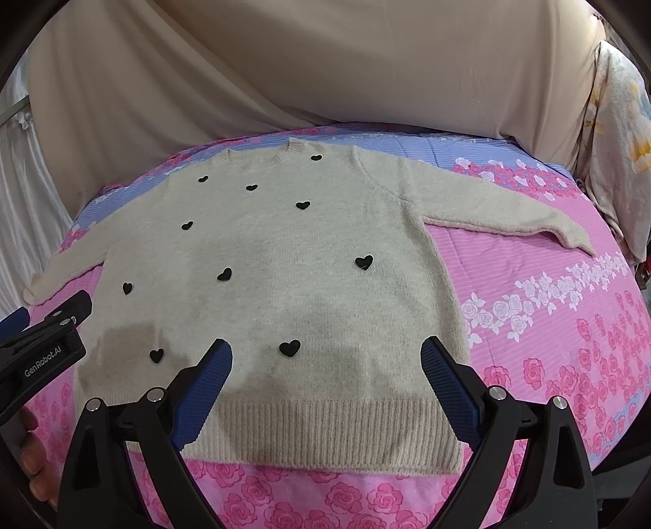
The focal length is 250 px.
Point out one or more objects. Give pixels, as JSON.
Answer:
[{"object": "floral cloth", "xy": [619, 134]}]

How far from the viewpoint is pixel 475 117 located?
451 mm

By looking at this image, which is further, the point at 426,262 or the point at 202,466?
the point at 426,262

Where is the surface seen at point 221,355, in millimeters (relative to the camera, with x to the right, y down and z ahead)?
(-48, 37, 103)

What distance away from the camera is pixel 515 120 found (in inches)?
16.66

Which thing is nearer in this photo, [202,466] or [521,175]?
[202,466]

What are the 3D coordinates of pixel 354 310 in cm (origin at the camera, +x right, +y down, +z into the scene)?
(2.7, 3.7, 25.3)

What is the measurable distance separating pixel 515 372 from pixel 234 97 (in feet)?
2.317

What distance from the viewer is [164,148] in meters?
0.535

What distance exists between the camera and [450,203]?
35.1 centimetres

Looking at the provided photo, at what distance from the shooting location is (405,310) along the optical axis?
250 millimetres

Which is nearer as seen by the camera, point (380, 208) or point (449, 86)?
point (380, 208)

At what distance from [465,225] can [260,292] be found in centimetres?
29.3

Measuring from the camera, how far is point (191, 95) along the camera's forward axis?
42.9cm

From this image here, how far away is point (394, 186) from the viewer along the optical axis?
37.7cm

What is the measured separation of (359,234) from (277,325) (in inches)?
6.00

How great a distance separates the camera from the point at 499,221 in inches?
12.73

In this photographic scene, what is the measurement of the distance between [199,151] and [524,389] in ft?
2.693
